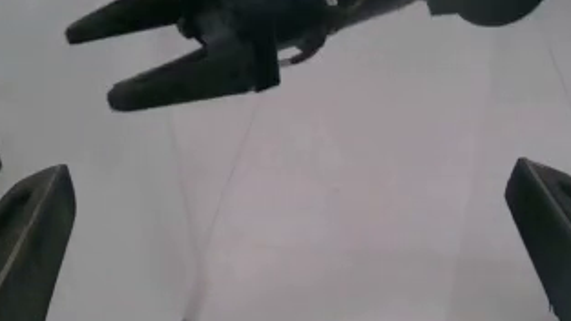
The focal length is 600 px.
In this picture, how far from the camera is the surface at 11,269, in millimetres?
About 91 mm.
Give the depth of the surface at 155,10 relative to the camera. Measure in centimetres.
Somewhere near 36.1 cm.
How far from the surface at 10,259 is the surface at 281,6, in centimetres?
About 26.9 cm, straight-line.
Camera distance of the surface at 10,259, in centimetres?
9.2 cm or so.
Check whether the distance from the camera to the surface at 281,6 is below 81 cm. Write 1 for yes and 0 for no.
1
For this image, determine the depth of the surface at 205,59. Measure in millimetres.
Roughly 323 mm.
